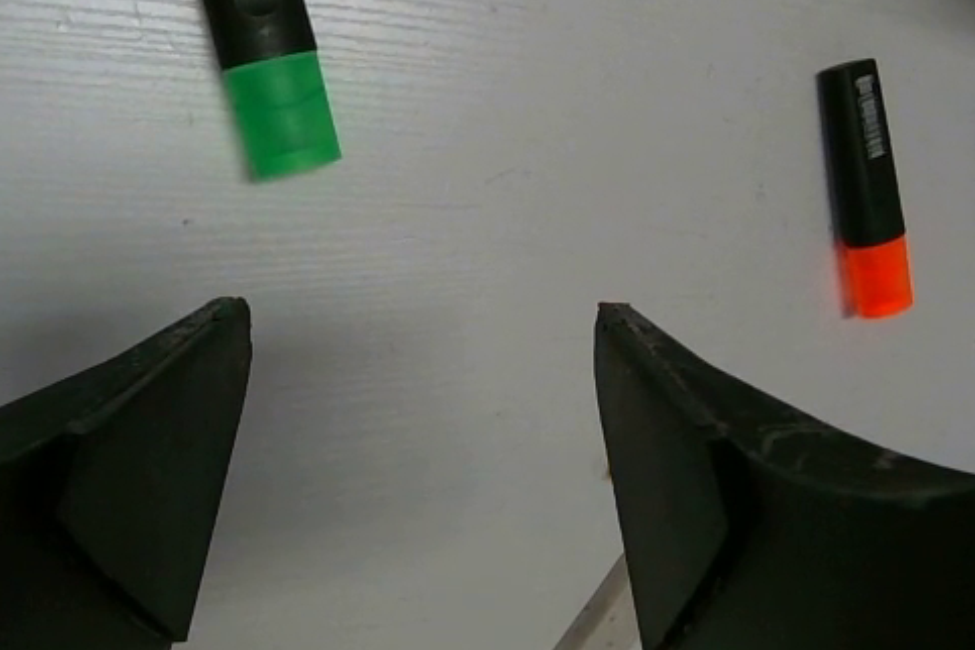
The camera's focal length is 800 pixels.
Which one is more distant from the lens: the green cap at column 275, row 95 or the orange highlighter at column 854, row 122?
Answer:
The orange highlighter.
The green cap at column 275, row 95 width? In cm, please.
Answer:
Around 2.5 cm.
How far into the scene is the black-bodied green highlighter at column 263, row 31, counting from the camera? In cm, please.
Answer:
Around 21.5 cm.
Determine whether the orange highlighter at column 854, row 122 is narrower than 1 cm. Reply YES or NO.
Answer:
NO.
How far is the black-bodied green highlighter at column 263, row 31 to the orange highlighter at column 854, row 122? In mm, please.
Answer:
Around 230 mm.
